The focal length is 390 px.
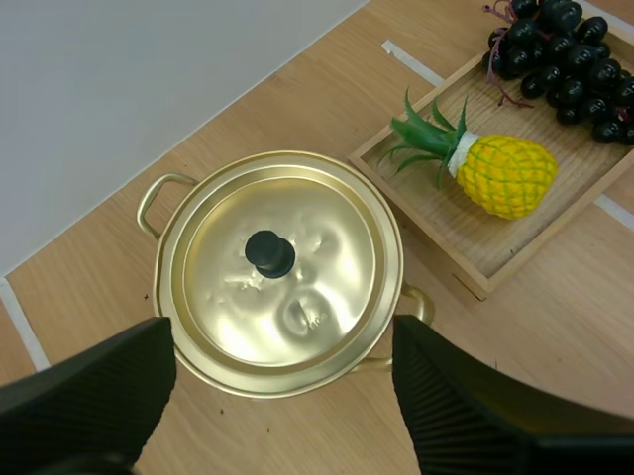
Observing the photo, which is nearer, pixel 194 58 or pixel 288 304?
pixel 288 304

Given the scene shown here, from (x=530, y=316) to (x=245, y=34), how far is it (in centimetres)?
34.6

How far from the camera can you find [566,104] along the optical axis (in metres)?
0.317

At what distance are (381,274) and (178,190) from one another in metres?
0.232

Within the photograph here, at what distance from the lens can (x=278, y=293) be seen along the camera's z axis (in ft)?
0.815

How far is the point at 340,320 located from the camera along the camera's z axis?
0.793 ft

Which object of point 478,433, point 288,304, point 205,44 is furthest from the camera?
point 205,44

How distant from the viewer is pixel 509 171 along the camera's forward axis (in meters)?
0.267

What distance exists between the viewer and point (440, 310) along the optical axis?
30.4cm

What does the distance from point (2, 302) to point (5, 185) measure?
4.94 inches

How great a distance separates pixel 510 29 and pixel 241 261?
11.57 inches

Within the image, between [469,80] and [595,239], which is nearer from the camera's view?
[595,239]

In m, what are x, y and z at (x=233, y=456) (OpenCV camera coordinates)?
(-0.066, 0.169, 0.288)

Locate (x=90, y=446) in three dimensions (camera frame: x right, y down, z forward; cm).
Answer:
(-4.6, 4.3, 7.6)

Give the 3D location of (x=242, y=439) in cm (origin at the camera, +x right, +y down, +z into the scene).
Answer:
(-6.0, 15.8, 29.2)

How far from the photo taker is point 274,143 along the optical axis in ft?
1.256

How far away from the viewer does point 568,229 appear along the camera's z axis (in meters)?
0.311

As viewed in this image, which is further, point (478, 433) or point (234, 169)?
point (234, 169)

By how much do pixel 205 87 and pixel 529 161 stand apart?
0.959ft

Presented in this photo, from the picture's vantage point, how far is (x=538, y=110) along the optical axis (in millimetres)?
343

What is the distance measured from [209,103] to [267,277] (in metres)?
0.225

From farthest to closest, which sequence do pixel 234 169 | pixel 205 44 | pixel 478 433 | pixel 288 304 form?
pixel 205 44
pixel 234 169
pixel 288 304
pixel 478 433

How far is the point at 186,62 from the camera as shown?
13.39 inches
